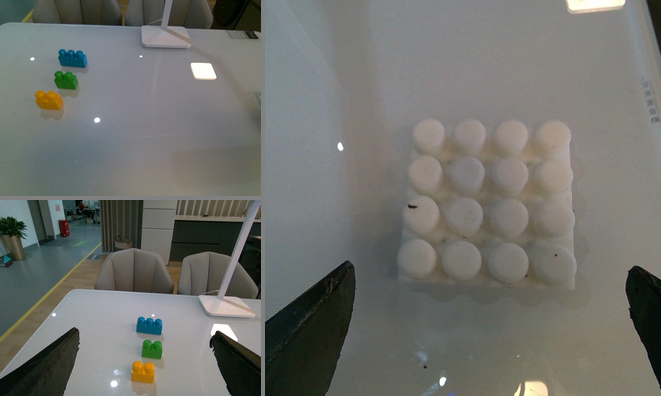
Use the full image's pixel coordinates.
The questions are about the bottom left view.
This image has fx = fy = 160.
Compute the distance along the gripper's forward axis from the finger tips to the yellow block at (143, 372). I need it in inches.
~7.9 inches
